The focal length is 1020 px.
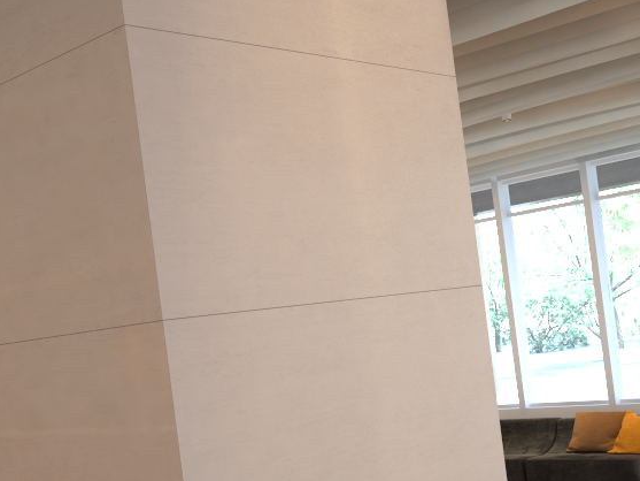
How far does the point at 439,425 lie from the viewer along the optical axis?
280cm

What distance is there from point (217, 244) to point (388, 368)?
659mm

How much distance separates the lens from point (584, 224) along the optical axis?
1436 centimetres

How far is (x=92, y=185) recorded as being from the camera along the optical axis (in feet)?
7.41

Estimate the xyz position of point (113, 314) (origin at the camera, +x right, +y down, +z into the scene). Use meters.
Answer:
(-0.46, 0.16, 2.23)

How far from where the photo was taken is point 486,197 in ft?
50.4

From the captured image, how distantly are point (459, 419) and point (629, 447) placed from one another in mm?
6712

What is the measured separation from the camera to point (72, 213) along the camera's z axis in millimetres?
2313

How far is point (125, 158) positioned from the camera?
2.18 meters

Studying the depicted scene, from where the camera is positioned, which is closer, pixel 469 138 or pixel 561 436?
pixel 561 436

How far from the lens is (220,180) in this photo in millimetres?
2309

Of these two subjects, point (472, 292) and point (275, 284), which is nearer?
point (275, 284)

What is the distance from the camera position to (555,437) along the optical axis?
9.91 meters

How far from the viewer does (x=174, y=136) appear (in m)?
2.23

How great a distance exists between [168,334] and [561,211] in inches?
512

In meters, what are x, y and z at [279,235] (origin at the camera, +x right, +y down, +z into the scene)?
(-0.10, -0.01, 2.43)

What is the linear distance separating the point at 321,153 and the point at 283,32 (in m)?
0.31

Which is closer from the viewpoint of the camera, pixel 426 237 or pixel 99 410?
pixel 99 410

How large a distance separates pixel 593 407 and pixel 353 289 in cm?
1221

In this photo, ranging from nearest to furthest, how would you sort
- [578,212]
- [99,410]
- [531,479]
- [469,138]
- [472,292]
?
[99,410] < [472,292] < [531,479] < [469,138] < [578,212]

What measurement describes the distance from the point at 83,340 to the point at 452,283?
1129 mm

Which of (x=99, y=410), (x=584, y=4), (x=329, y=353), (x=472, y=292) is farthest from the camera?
(x=584, y=4)

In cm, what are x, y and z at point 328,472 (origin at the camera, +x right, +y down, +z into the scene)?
(2, 56, 243)
